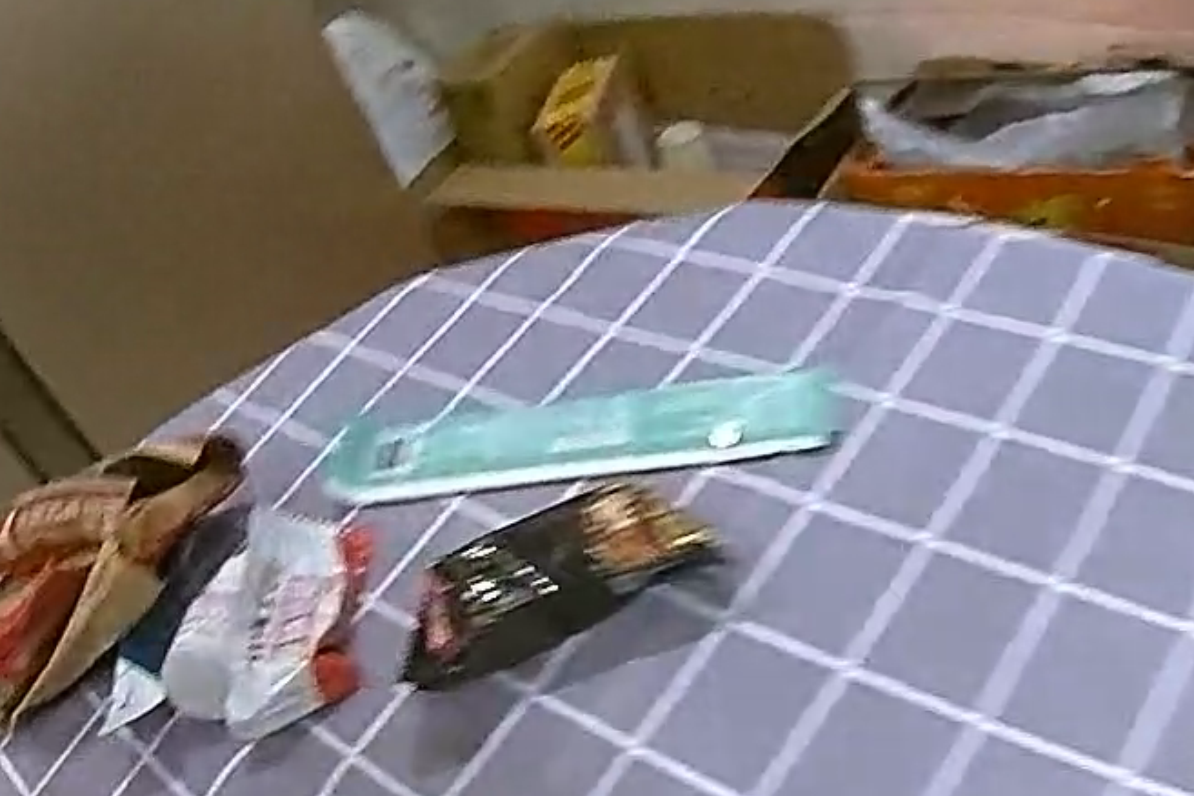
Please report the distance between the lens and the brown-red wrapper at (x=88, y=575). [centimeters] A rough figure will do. about 28 centimeters
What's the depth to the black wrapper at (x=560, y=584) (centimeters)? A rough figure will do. about 27 centimeters
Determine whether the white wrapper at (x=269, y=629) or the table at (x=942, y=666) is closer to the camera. the table
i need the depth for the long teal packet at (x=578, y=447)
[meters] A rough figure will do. about 0.31 meters
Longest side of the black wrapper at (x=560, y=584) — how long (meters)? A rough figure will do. about 0.08 meters
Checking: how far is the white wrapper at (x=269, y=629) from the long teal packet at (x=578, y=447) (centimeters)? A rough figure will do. about 10 centimeters
